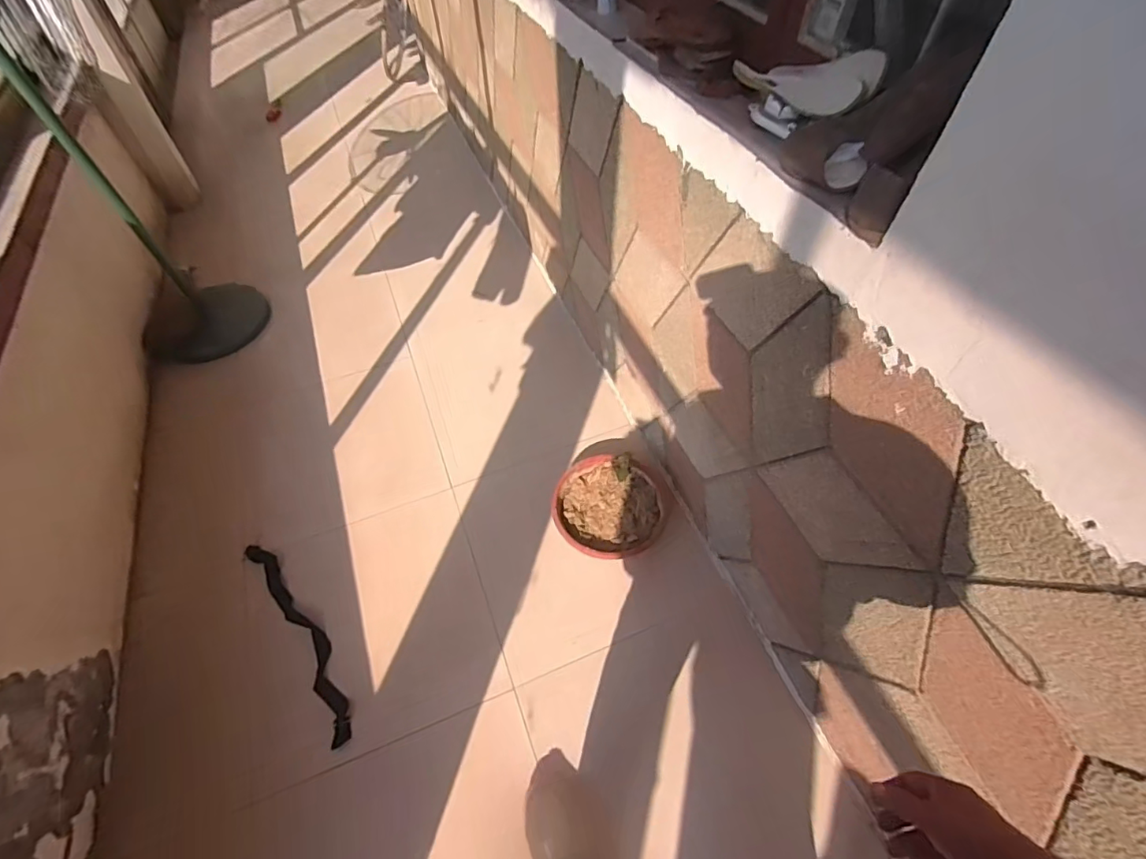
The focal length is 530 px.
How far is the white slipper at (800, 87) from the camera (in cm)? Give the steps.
Edge pixels: (735, 77), (888, 63)
Physical size across the view ≈ 23.7 cm
Apparent size = √((888 − 735)² + (77 − 63)²) = 154 px
Distance from the camera = focal length × physical size ÷ apparent size = 530 × 23.7 ÷ 154 = 81.6 cm
